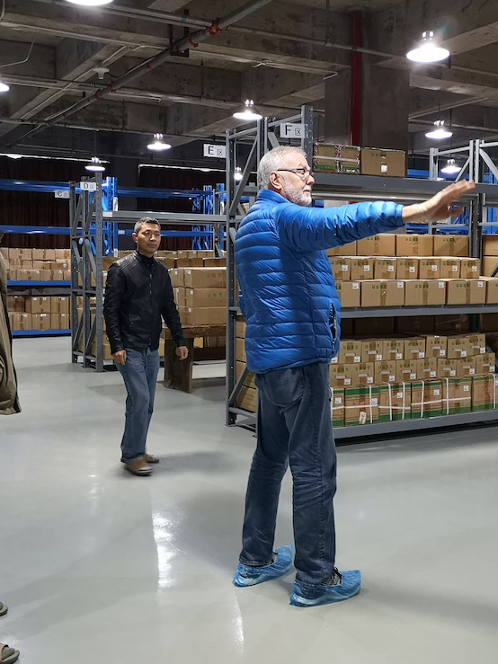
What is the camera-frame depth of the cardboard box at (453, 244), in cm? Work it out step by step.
Edges: (433, 245), (468, 245)
Physical size across the line of sight ≈ 35.5 cm
Size in the image = 468 - 433 = 35 px
Focal length ≈ 720 px
Distance from the camera = focal length * physical size / size in the image = 720 * 35.5 / 35 = 730.3 cm
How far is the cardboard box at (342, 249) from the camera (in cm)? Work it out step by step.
Edges: (326, 251), (356, 248)
Physical size across the line of sight ≈ 26.7 cm
Size in the image = sqrt((356 - 326)^2 + (251 - 248)^2) = 30 px
Distance from the camera = focal length * physical size / size in the image = 720 * 26.7 / 30 = 640.8 cm
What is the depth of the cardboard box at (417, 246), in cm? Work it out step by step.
Edges: (395, 245), (433, 245)
Physical size across the line of sight ≈ 36.4 cm
Size in the image = 433 - 395 = 38 px
Distance from the camera = focal length * physical size / size in the image = 720 * 36.4 / 38 = 689.7 cm
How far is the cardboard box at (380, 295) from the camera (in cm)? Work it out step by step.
Edges: (360, 294), (404, 294)
Physical size across the line of sight ≈ 36.8 cm
Size in the image = 404 - 360 = 44 px
Distance from the camera = focal length * physical size / size in the image = 720 * 36.8 / 44 = 602.2 cm
